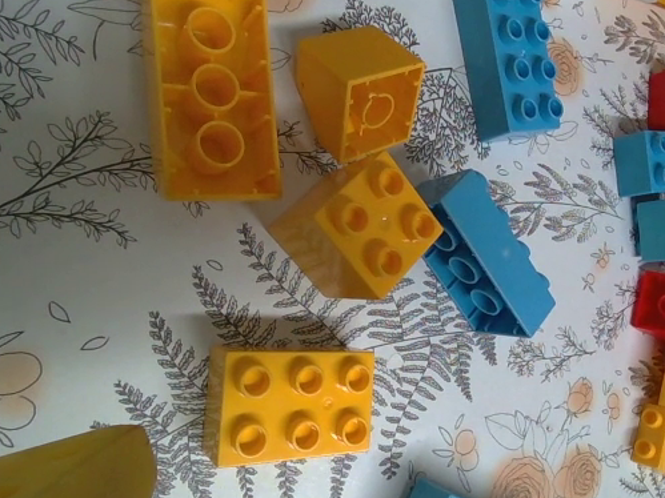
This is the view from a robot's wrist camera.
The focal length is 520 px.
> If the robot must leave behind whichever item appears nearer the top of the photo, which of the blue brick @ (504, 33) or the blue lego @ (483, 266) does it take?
The blue lego
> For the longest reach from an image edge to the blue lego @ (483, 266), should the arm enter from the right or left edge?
Left
